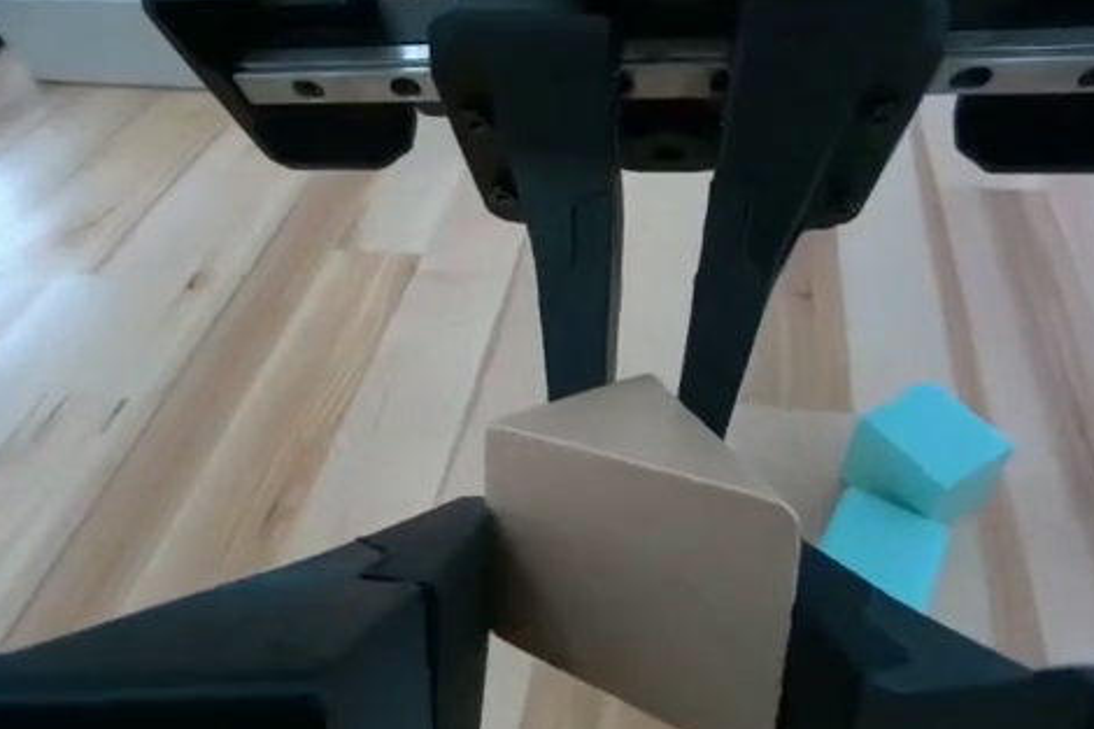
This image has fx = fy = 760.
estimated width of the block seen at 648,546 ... 0.038 m
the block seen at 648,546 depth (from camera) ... 0.081 m
